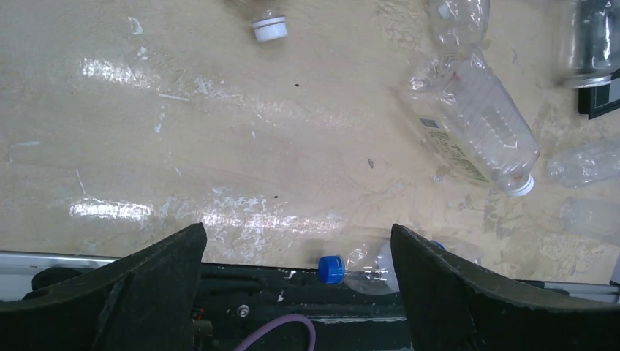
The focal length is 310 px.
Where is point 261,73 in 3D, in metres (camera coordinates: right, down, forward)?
(-0.054, -0.105, 0.315)

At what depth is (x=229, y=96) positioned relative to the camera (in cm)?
30.8

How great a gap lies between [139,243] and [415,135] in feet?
1.106

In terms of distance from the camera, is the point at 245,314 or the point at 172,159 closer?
the point at 172,159

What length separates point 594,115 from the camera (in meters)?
0.504

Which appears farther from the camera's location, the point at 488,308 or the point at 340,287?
the point at 340,287

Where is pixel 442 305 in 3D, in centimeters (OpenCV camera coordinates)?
(3.7, 3.7, 9.1)

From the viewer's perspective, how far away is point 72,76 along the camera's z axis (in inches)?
10.18

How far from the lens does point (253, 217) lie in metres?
0.341

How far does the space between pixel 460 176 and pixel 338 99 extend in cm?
22.3

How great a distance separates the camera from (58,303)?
6.1cm

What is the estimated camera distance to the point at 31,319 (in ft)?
0.177

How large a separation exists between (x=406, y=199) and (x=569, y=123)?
0.341 metres

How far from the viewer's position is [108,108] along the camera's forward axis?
10.71 inches

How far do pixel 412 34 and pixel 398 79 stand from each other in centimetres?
5.5

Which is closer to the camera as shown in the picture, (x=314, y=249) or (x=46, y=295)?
(x=46, y=295)

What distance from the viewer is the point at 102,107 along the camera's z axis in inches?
10.64

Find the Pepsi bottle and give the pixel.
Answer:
(369, 269)
